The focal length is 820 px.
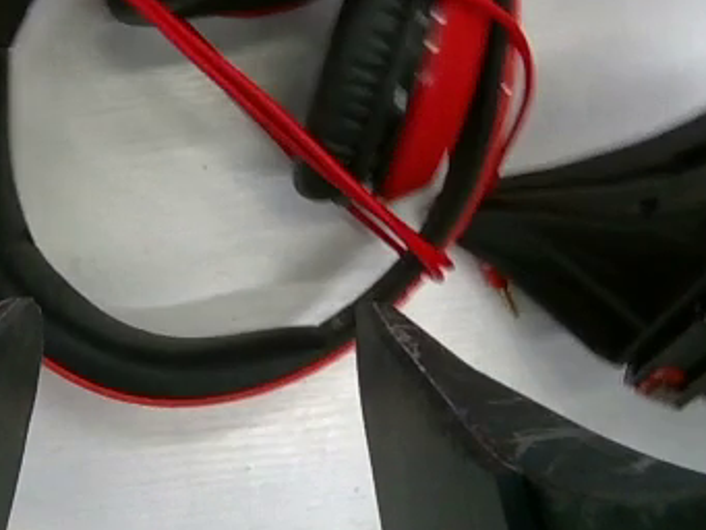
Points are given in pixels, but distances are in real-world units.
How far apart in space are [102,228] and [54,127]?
0.129ft

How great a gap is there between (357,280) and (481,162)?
0.08 metres

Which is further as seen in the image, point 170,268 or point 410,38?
point 170,268

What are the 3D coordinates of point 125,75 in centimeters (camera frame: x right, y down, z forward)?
(-8.0, -6.7, 27.6)

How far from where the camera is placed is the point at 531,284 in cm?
29.2

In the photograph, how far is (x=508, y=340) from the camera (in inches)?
12.49

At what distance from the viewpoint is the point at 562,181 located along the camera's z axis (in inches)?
10.59

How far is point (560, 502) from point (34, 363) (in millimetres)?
111

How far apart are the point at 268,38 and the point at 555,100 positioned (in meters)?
0.11

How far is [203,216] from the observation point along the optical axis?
28.7cm

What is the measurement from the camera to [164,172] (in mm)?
282

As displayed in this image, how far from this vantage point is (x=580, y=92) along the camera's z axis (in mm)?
317

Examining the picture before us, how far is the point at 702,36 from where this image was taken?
32.7 cm

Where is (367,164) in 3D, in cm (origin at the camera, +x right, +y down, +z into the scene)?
(0.3, -2.8, 22.8)

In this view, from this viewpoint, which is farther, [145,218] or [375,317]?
[145,218]

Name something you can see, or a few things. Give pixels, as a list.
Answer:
- thin red cord [259,106]

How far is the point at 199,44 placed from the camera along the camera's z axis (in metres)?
0.22

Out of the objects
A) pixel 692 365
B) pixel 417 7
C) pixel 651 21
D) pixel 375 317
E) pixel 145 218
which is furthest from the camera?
pixel 651 21
